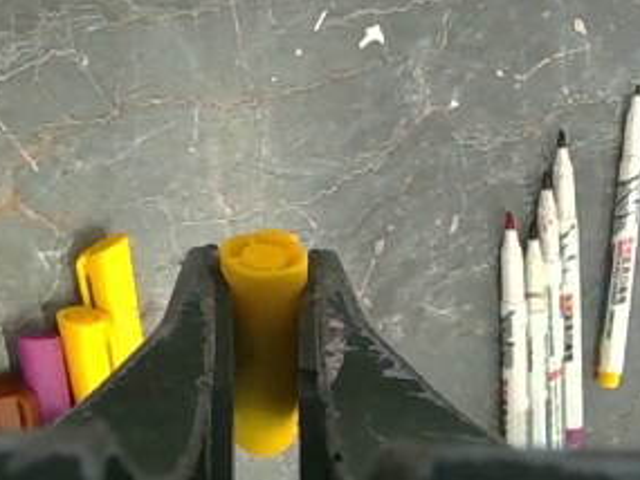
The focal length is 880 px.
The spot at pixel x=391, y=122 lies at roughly 30 cm from the camera.
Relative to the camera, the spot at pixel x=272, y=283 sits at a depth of 12 cm.
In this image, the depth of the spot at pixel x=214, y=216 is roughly 27 cm.
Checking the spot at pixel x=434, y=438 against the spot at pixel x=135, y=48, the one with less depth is the spot at pixel x=434, y=438.
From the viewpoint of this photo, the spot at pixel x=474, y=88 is 32 cm away.
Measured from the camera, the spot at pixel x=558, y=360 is 37 cm away.
